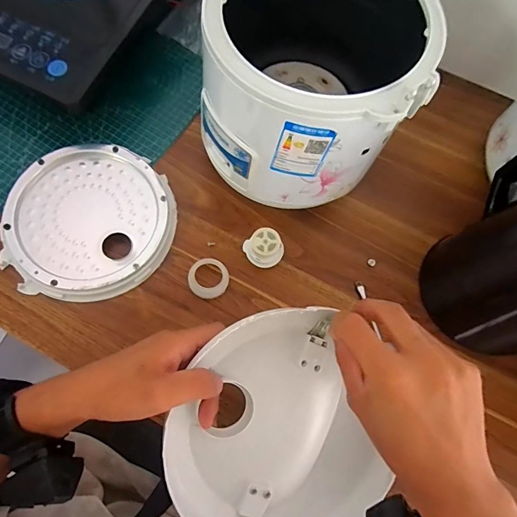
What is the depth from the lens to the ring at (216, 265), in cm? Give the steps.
Edges: (187, 279), (229, 279)
Actual size across the line of sight ≈ 4.8 cm
Size in pixels = 229 - 187 = 42 px
Focal length ≈ 370 px
Depth = focal length * actual size / size in pixels = 370 * 4.8 / 42 = 42.3 cm
